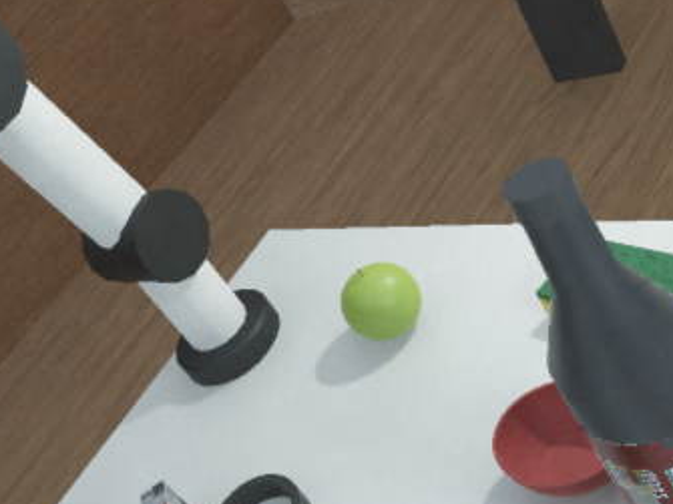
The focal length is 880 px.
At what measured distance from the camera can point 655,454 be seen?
0.48 meters

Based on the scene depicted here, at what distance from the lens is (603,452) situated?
0.51 m

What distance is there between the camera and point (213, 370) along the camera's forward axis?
958mm

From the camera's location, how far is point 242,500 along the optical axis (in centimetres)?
79.4

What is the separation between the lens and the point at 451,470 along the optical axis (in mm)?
728

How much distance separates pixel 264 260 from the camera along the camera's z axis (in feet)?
3.73

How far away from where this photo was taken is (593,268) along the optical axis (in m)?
0.44

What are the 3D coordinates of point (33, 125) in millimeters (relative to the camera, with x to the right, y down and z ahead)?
(-284, -121, 796)

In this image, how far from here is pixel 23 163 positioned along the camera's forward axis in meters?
0.81

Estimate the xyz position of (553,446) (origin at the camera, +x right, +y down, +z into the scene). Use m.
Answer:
(0.159, 0.147, 0.694)

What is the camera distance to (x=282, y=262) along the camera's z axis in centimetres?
111.1
